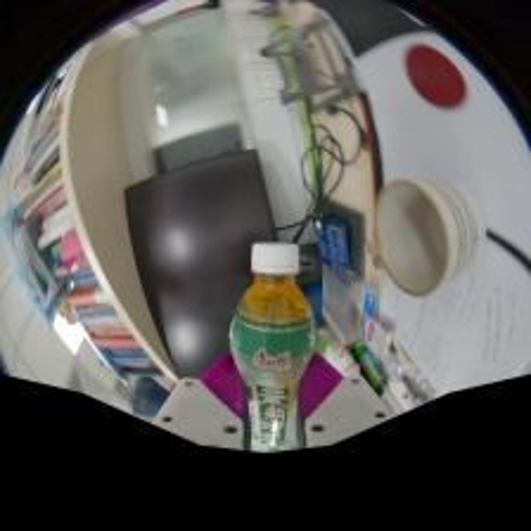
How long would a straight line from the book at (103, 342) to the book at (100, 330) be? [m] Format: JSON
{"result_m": 0.046}
